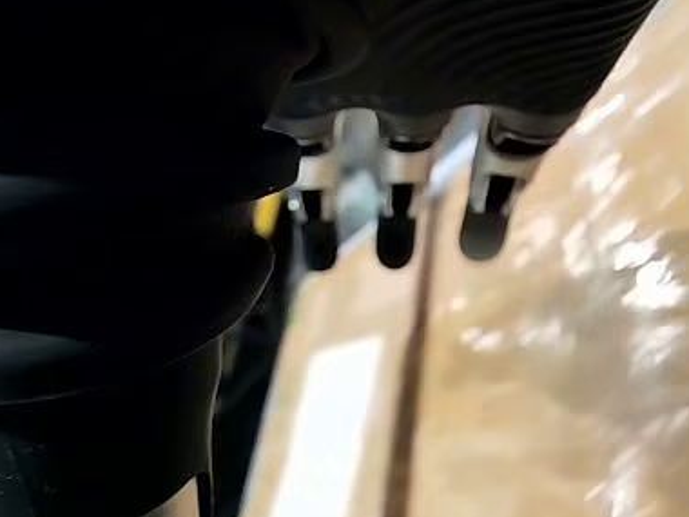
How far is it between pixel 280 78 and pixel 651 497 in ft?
0.52

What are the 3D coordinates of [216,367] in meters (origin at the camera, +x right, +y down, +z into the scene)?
(-0.017, 0.014, 0.071)

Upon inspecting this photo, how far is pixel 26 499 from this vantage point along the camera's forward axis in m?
0.06

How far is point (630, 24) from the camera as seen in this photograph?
0.264 ft

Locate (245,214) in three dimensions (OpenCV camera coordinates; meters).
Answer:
(-0.011, -0.005, 0.064)

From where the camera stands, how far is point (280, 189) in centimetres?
6.5

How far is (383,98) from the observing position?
0.301 ft

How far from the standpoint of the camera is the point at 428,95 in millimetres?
89

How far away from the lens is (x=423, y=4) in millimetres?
70

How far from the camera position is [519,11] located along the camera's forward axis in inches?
2.89

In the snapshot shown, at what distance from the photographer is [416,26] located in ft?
0.24

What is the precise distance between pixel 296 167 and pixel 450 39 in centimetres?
2.8

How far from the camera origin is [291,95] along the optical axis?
0.09 meters

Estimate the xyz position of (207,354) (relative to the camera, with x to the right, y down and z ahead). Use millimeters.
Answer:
(-17, 12, 67)
